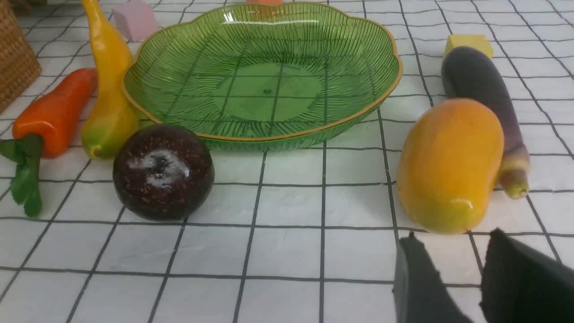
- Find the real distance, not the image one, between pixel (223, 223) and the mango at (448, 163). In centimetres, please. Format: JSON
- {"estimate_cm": 15.1}
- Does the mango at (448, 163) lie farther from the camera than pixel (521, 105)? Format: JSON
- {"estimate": false}
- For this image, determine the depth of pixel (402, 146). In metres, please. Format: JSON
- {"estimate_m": 0.332}
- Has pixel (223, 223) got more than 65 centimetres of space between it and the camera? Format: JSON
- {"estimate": false}
